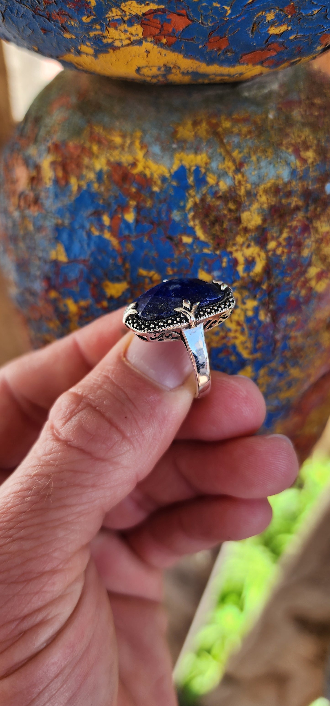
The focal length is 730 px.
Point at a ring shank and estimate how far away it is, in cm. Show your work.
Location: (198, 356)
Opposite edges: (192, 327), (204, 394)
Span in the image = √((204 - 192)² + (394 - 327)²) = 68 px
Physical span ≈ 1.7 cm
Distance from the camera = focal length × physical span / span in the image = 730 × 1.7 / 68 = 18.2 cm
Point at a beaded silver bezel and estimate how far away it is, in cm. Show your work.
Location: (181, 317)
Opposite edges: (127, 328), (233, 305)
Span in the image = √((233 - 127)² + (328 - 305)²) = 108 px
Physical span ≈ 2.5 cm
Distance from the camera = focal length × physical span / span in the image = 730 × 2.5 / 108 = 16.9 cm
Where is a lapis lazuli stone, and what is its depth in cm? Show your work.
Location: (176, 297)
Opposite edges: (135, 307), (225, 290)
Span in the image = √((225 - 135)² + (307 - 290)²) = 92 px
Physical span ≈ 2.2 cm
Distance from the camera = focal length × physical span / span in the image = 730 × 2.2 / 92 = 17.5 cm
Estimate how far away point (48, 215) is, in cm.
21.1
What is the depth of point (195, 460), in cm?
22.3
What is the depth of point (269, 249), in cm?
20.4
